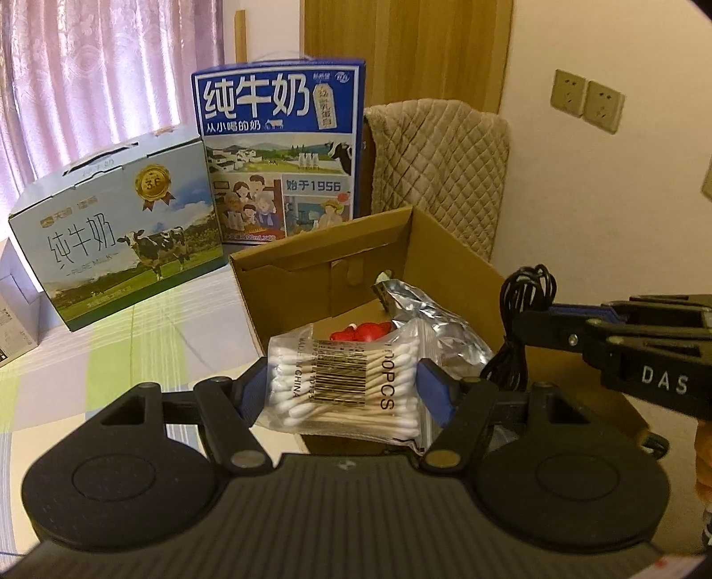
The real-world distance between the spot at pixel (139, 132) and the spot at pixel (527, 263) is approximately one hundred forty centimetres.
The vector from the spot at pixel (558, 54) to the spot at pixel (224, 299) has a length of eighty centimetres.
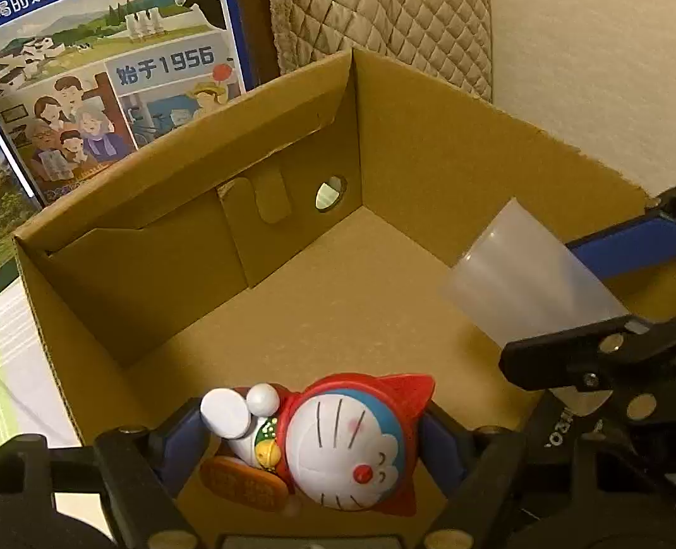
The real-world distance between the spot at pixel (561, 48) and the spot at pixel (208, 231) is approximately sixty-one centimetres.
The vector from the spot at pixel (331, 439) to the spot at pixel (247, 21) has a length of forty-one centimetres.
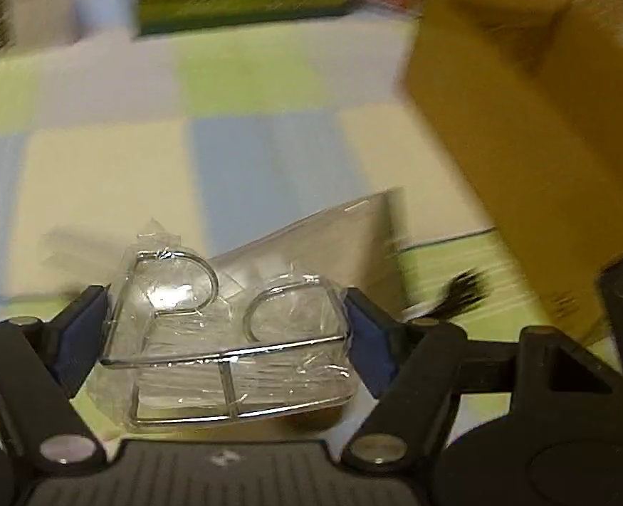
The real-world distance between the spot at pixel (297, 370) and the spot at pixel (63, 467) is approximately nine centimetres.
The vector from the spot at pixel (383, 200) to the spot at pixel (507, 163) has a length of fourteen centimetres.
